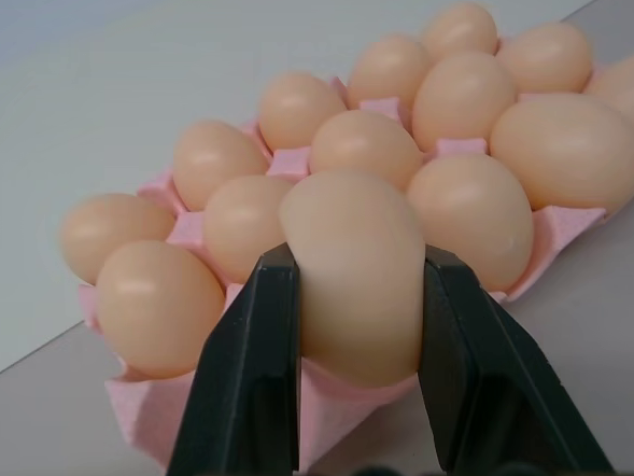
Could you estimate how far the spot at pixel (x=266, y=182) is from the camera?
approx. 14.2 centimeters
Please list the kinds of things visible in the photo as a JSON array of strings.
["eggs", "pink egg tray", "black gripper jaws"]
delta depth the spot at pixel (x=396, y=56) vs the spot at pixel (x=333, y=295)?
approx. 11.0 centimeters
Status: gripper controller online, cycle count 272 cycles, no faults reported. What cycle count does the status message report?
The status message reports a cycle count of 272 cycles.
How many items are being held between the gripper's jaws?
One item
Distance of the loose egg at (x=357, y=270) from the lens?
approx. 8.2 centimeters
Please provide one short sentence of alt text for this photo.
A black gripper holds an egg in front of a pink tray filled with more eggs.
